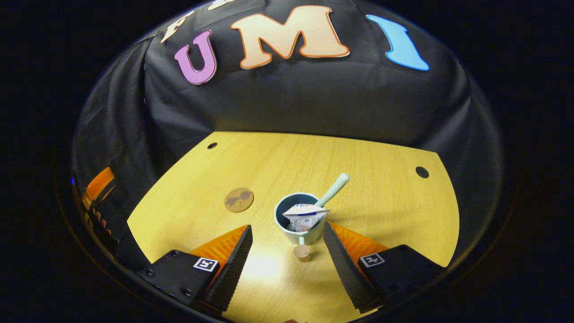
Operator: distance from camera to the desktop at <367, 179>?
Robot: Its depth is about 334 millimetres.
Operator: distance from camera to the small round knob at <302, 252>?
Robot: Its depth is about 148 millimetres.
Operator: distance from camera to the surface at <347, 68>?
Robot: Its depth is about 324 millimetres.
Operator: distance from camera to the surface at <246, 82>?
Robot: Its depth is about 427 millimetres.
